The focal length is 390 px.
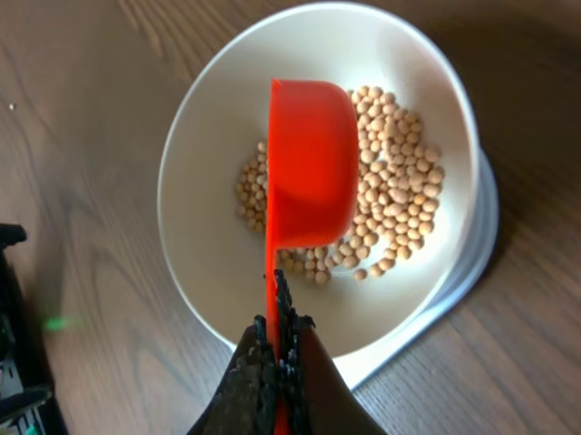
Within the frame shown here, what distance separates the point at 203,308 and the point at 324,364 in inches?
5.74

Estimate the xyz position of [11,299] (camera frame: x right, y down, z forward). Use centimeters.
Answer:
(-37.6, 11.0, 50.6)

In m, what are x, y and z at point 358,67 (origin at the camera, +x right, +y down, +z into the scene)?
(0.035, -0.078, 0.203)

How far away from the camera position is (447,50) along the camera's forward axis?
0.815 ft

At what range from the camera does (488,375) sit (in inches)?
8.81

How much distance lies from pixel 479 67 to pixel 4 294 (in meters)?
0.60

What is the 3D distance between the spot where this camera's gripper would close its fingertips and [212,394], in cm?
26.2

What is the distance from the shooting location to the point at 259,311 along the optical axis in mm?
217

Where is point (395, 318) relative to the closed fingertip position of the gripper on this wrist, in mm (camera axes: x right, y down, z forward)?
(49, 8, 72)

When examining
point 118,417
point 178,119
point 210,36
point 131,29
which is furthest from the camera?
point 131,29

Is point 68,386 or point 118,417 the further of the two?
point 68,386

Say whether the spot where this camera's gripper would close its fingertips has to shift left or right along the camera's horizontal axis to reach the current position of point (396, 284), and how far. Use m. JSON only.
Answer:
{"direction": "right", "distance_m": 0.060}

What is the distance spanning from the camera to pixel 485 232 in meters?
0.21

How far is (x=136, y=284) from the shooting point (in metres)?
0.38

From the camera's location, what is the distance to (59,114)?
19.21 inches

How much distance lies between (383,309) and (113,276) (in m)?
0.31

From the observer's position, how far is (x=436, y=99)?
0.581 ft

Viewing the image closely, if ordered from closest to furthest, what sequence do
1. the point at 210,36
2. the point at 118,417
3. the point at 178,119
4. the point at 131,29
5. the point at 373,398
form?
1. the point at 178,119
2. the point at 373,398
3. the point at 210,36
4. the point at 118,417
5. the point at 131,29

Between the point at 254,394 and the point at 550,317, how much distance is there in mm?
203

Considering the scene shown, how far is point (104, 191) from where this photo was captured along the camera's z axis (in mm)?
423

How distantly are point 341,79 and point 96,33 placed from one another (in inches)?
15.18

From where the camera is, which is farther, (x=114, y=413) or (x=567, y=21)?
(x=114, y=413)

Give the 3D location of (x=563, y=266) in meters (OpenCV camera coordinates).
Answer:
(0.141, 0.025, 0.210)

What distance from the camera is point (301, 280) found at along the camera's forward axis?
0.786 ft

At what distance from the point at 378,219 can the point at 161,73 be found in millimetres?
288

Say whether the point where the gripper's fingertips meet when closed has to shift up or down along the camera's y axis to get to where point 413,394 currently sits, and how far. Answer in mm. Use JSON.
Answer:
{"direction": "down", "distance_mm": 73}

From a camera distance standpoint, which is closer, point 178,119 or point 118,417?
point 178,119
